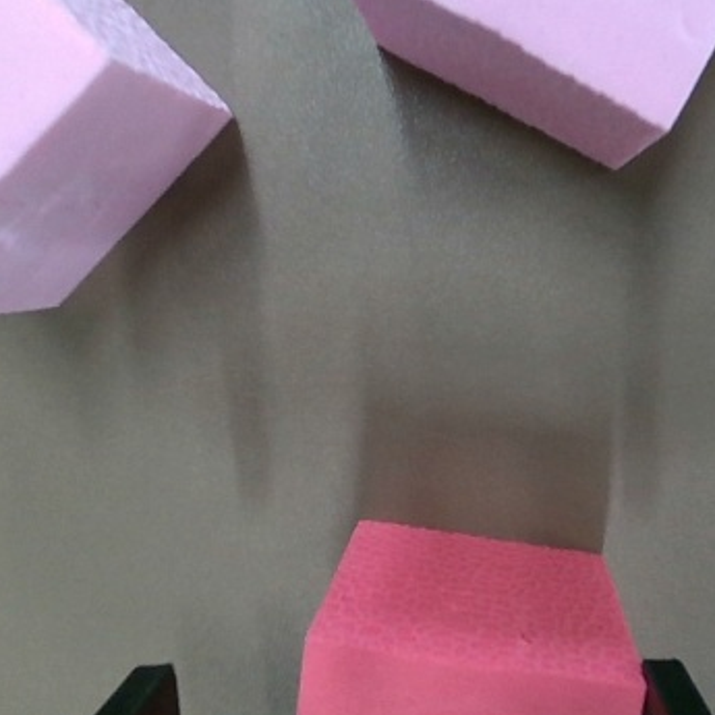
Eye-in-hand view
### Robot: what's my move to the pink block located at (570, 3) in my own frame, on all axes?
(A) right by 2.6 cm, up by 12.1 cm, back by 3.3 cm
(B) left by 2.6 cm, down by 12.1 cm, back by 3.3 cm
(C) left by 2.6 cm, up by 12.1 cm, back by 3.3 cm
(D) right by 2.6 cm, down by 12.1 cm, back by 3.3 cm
A

